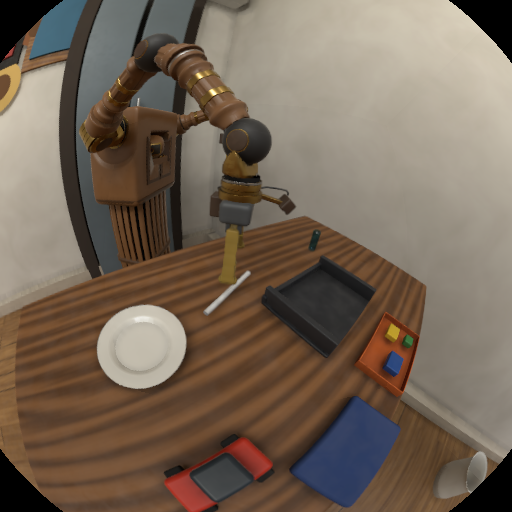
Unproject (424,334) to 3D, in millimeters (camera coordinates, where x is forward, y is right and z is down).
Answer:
(674, 877, 409)

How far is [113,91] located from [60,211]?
1.281m

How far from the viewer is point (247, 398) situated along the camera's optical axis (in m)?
0.232

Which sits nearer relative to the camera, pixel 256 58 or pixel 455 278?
pixel 455 278

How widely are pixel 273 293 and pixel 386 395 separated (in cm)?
30.6

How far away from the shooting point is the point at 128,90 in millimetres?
241

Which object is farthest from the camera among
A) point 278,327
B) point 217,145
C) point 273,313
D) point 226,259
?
point 217,145

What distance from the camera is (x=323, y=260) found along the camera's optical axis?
0.508 meters

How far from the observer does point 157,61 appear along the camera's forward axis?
0.182 metres

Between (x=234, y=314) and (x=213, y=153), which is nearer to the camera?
(x=234, y=314)

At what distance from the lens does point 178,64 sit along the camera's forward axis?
0.582ft

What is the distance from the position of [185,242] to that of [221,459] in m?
1.791

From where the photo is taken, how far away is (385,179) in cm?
68.2

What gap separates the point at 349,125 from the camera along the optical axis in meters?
0.705

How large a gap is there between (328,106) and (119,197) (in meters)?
1.041

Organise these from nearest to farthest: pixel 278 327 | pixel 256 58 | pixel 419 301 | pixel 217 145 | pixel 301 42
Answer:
pixel 278 327
pixel 419 301
pixel 301 42
pixel 256 58
pixel 217 145

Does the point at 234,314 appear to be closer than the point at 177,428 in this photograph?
No

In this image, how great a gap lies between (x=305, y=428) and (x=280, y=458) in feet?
0.196

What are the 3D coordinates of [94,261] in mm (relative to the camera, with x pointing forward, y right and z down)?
(1181, -1308, 45)

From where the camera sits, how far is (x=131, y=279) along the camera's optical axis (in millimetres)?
396

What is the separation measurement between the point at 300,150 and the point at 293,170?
0.426ft

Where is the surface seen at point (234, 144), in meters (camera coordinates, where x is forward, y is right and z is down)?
(0.222, -0.028, -0.145)

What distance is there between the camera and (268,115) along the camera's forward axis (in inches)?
40.25
